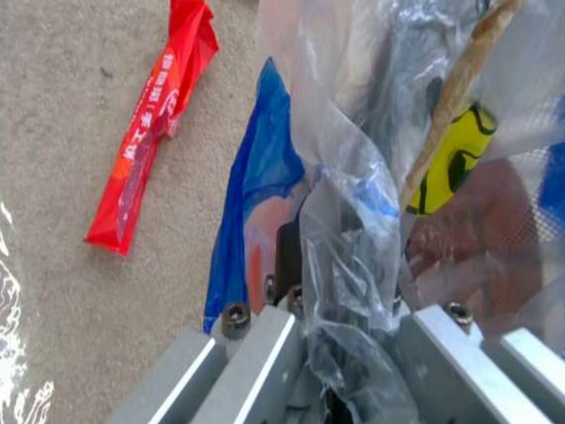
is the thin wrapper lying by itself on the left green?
No, that wrapper is red with white lettering.
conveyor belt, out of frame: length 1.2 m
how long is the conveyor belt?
The conveyor belt is 1.2 m long.
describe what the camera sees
A metal gripper is at crumpled clear plastic, with blue plastic, a yellow-and-black piece and a brown stick-like item around it, and a red wrapper lying apart on a grey-beige surface.
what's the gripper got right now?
crumpled clear plastic
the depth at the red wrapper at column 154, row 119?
approx. 14 inches
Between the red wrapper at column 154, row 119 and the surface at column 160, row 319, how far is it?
approx. 6 inches
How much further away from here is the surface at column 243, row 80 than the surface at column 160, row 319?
approx. 3 inches
